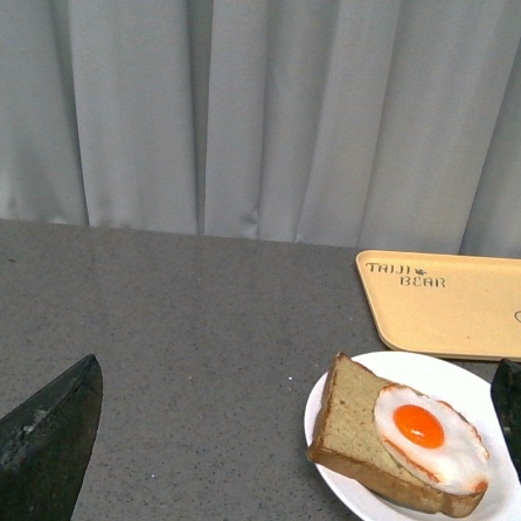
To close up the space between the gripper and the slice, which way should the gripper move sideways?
right

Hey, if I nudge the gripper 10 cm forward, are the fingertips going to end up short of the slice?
yes

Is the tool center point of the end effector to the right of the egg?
no

